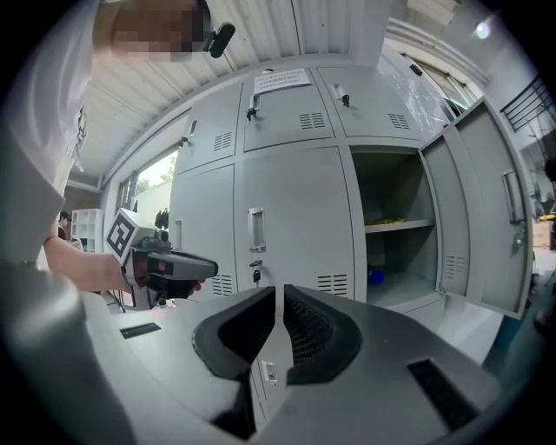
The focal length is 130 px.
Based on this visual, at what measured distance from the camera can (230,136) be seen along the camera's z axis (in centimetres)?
37.9

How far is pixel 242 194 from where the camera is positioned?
0.345m

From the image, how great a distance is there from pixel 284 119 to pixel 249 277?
1.530ft

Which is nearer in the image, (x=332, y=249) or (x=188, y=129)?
(x=332, y=249)

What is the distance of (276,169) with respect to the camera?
1.088 feet

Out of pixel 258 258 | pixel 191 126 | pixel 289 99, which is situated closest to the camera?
pixel 258 258

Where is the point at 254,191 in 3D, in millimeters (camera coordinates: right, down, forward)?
(-64, -79, 338)

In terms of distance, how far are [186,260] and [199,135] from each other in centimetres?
49.8

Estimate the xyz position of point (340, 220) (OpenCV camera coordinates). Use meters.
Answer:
(0.142, -0.003, 0.286)

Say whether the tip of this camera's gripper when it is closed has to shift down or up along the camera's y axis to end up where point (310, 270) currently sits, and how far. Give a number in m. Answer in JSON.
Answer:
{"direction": "down", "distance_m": 0.060}

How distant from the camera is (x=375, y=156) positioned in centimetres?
32.2

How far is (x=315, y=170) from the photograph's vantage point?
31.0cm

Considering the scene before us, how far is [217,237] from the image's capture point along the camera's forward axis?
34.9 cm

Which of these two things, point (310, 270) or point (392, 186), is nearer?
point (310, 270)

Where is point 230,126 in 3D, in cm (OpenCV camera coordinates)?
(-16.6, -33.1, 38.5)

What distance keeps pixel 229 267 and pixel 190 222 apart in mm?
198

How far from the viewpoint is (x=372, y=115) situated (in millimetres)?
290

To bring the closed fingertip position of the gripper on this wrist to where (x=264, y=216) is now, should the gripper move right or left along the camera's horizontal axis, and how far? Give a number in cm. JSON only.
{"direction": "left", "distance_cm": 2.8}

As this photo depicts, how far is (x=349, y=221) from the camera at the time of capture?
0.281 metres

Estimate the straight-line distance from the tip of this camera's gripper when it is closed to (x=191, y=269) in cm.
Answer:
14.4

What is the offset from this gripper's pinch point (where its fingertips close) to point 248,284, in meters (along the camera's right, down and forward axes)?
(-0.071, 0.110, 0.210)

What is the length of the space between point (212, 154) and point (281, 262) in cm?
40.4

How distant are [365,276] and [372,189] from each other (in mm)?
600

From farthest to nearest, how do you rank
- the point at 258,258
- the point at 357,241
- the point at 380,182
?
1. the point at 380,182
2. the point at 258,258
3. the point at 357,241

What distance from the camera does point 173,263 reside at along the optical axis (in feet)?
0.527

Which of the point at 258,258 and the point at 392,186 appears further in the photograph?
the point at 392,186

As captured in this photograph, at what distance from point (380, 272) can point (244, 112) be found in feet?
2.400
